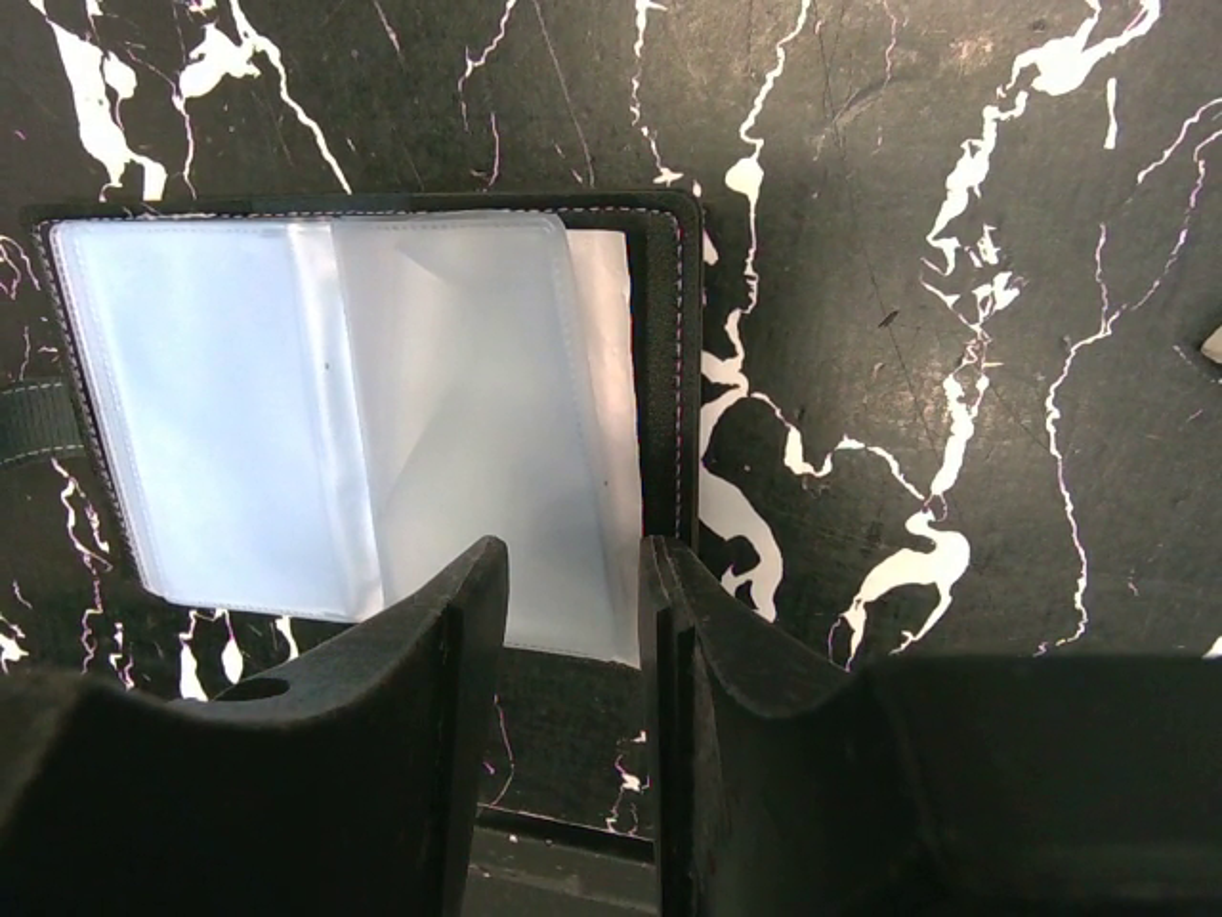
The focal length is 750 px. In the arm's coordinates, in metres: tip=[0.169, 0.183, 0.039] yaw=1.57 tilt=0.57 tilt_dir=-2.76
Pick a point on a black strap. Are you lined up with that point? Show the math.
Black strap: at (41, 428)
Spot straight below the gripper: (584, 527)
Error right in the picture ≈ -0.146 m
Error up in the picture ≈ 0.009 m
Picture right, in the arm's axes = (cos(yaw), sin(yaw)) = (cos(1.57), sin(1.57)) = (0.001, 1.000)
Picture up, in the arm's axes = (-sin(yaw), cos(yaw)) = (-1.000, 0.001)
Move = error right · picture right + error up · picture up = -0.146 · (0.001, 1.000) + 0.009 · (-1.000, 0.001) = (-0.009, -0.146) m
Goal = tip + move = (0.169, 0.183) + (-0.009, -0.146) = (0.160, 0.037) m
Length of the move = √((-0.009)² + (-0.146)²) = 0.146 m
Lined up (within 0.02 m)? 0.146 ≥ 0.02, so no
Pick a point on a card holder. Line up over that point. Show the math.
Card holder: at (333, 396)
Spot straight below the gripper: (584, 527)
Error right in the picture ≈ -0.058 m
Error up in the picture ≈ 0.024 m
Picture right, in the arm's axes = (cos(yaw), sin(yaw)) = (cos(1.57), sin(1.57)) = (0.001, 1.000)
Picture up, in the arm's axes = (-sin(yaw), cos(yaw)) = (-1.000, 0.001)
Move = error right · picture right + error up · picture up = -0.058 · (0.001, 1.000) + 0.024 · (-1.000, 0.001) = (-0.024, -0.058) m
Goal = tip + move = (0.169, 0.183) + (-0.024, -0.058) = (0.145, 0.125) m
Length of the move = √((-0.024)² + (-0.058)²) = 0.063 m
Lined up before moving (within 0.02 m)? 0.063 ≥ 0.02, so no
